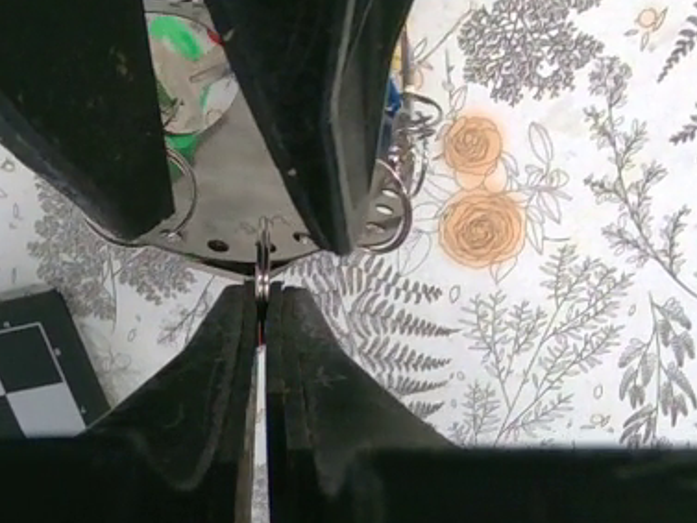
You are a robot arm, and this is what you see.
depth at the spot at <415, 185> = 378 millimeters
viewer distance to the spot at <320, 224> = 115 millimeters
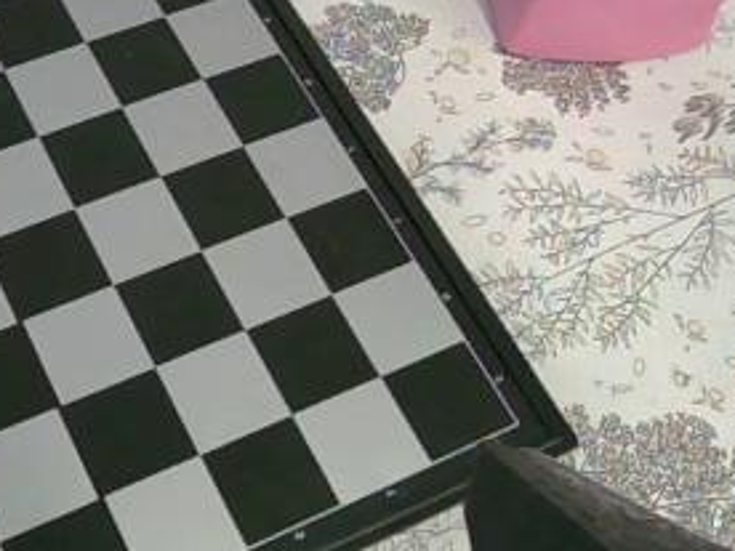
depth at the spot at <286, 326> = 413 millimeters
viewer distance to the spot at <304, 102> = 463 millimeters
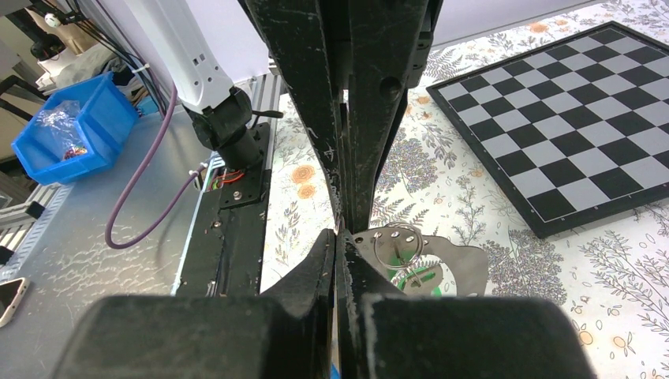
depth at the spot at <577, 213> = 356 millimeters
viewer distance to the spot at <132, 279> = 496 millimeters
